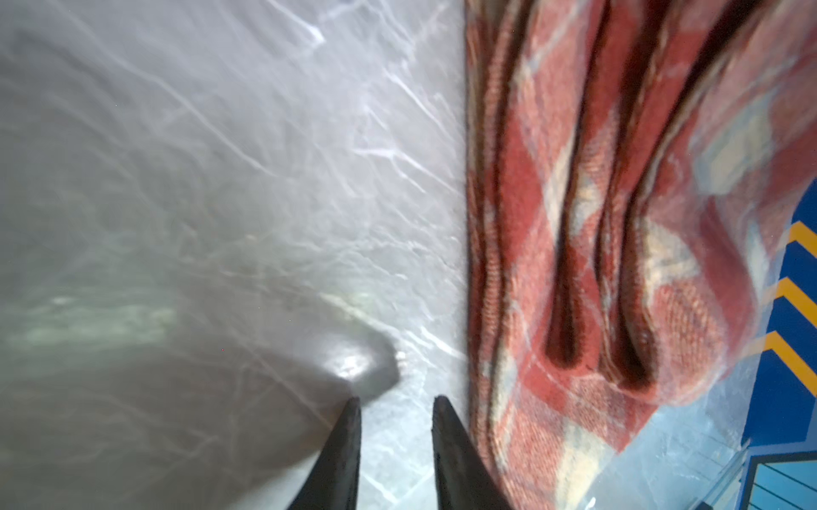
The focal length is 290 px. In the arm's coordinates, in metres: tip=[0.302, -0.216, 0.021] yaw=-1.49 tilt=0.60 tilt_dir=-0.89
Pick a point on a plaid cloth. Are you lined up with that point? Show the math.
Plaid cloth: pixel (642, 109)
Where the gripper would land if lowered straight down: (382, 398)
Error right in the image: about 0.089 m
Error up in the image: about 0.096 m
Image right, in the arm's axes = (cos(yaw), sin(yaw)) = (cos(-1.49), sin(-1.49)) = (0.081, -0.997)
Image up, in the arm's axes = (-sin(yaw), cos(yaw)) = (0.997, 0.081)
Move = error right * image right + error up * image up = 0.089 * (0.081, -0.997) + 0.096 * (0.997, 0.081) = (0.103, -0.081) m
Target = tip + move = (0.302, -0.216) + (0.103, -0.081) = (0.405, -0.297) m
Distance to move = sqrt(0.103^2 + (-0.081)^2) = 0.131 m
Lined up (within 0.02 m)? 0.131 >= 0.02, so no
